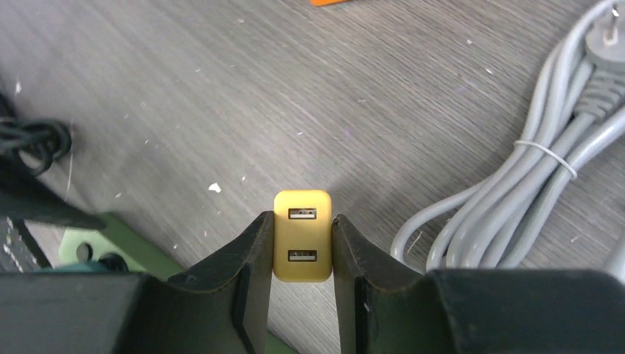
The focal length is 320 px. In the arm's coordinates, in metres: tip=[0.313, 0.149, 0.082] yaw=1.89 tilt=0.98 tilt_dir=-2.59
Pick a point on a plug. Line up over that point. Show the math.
Plug: pixel (302, 206)
Going straight down, the gripper lands at: (302, 219)
Error right in the picture: about 0.004 m
Error up in the picture: about 0.007 m
Picture right, in the arm's axes = (cos(yaw), sin(yaw)) = (cos(1.89), sin(1.89)) = (-0.314, 0.949)
Picture up, in the arm's axes = (-sin(yaw), cos(yaw)) = (-0.949, -0.314)
Move = error right * picture right + error up * picture up = 0.004 * (-0.314, 0.949) + 0.007 * (-0.949, -0.314) = (-0.008, 0.002) m
Target = tip + move = (0.313, 0.149) + (-0.008, 0.002) = (0.305, 0.151) m
Distance to move = sqrt((-0.008)^2 + 0.002^2) = 0.008 m
Lined up before the move (within 0.02 m)? 0.008 < 0.02, so yes
